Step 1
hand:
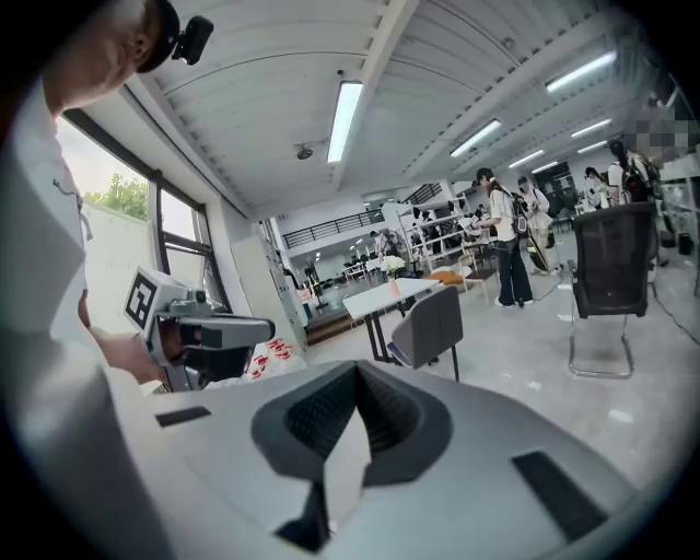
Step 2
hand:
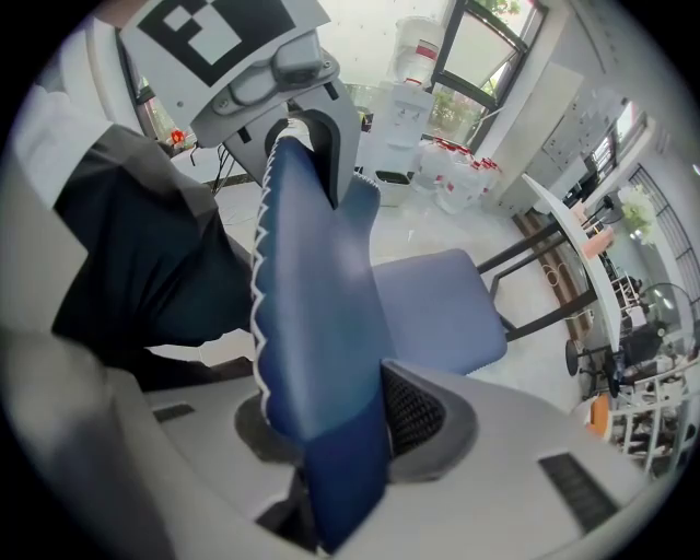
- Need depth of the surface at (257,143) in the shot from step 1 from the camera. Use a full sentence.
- Relative to the camera, the surface at (257,143) in the shot from step 1 sits at a depth of 1.52 m.
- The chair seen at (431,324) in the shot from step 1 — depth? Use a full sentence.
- Seen from the camera, the chair seen at (431,324) in the shot from step 1 lies at a depth of 0.77 m.
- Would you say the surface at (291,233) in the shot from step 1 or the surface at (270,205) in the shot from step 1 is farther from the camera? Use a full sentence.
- Comparing the surface at (291,233) in the shot from step 1 with the surface at (270,205) in the shot from step 1, the object at greater depth is the surface at (291,233) in the shot from step 1.
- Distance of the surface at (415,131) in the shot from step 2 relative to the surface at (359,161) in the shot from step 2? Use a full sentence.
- The distance of the surface at (359,161) in the shot from step 2 from the surface at (415,131) in the shot from step 2 is about 0.57 m.
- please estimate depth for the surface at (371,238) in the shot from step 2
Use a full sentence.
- Measured from the camera, the surface at (371,238) in the shot from step 2 is 1.09 m away.
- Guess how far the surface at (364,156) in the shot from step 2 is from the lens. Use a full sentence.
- The range from the camera to the surface at (364,156) in the shot from step 2 is 1.21 m.
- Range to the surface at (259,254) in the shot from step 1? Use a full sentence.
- From the lens, the surface at (259,254) in the shot from step 1 is about 1.92 m away.
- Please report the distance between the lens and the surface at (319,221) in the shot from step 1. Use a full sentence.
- The surface at (319,221) in the shot from step 1 has a depth from the camera of 4.32 m.
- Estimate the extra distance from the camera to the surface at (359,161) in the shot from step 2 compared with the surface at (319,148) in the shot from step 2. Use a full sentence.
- The offset in depth of the surface at (359,161) in the shot from step 2 relative to the surface at (319,148) in the shot from step 2 is 1.18 m.
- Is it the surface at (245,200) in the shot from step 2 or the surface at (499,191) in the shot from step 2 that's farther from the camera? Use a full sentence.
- From the camera's viewpoint, the farther of the surface at (245,200) in the shot from step 2 and the surface at (499,191) in the shot from step 2 is the surface at (499,191) in the shot from step 2.
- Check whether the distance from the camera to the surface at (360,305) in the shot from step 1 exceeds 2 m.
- no
